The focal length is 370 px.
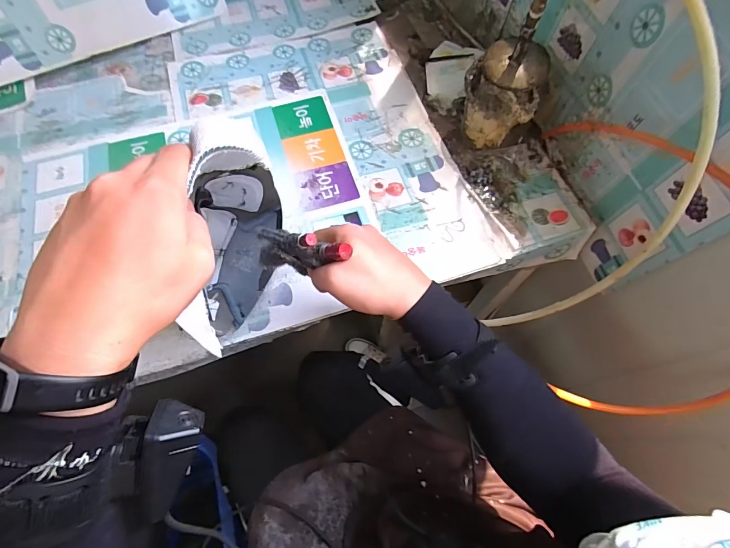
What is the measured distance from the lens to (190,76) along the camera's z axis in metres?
0.646

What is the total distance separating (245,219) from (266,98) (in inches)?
10.69

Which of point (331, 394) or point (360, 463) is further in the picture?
point (331, 394)

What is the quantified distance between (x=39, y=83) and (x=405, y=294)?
0.751 metres

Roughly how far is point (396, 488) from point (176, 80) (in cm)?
76.1

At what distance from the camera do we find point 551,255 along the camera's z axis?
56.6 cm

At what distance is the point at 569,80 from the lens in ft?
1.709

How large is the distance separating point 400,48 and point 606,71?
1.182ft

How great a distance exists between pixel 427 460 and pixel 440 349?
1.061ft

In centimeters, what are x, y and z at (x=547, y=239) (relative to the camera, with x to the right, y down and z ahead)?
(25.7, -4.9, 52.0)

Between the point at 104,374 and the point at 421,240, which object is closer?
the point at 104,374

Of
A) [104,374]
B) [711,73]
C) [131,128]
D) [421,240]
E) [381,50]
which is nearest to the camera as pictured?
[104,374]

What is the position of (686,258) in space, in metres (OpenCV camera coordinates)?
(0.375, -0.018, 0.431)

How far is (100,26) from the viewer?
0.647m

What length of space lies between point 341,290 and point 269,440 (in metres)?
0.477

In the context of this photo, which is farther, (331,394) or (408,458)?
(331,394)

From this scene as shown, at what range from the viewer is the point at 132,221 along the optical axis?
0.200 meters

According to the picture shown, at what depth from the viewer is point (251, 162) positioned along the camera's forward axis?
321mm

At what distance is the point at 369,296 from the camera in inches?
12.48

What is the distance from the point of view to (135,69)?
663 millimetres

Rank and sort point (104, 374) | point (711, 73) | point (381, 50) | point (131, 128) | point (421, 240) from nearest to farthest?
point (104, 374), point (711, 73), point (421, 240), point (131, 128), point (381, 50)

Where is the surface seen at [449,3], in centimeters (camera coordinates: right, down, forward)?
(16.5, -52.4, 71.8)

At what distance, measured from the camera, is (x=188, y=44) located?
2.252 ft
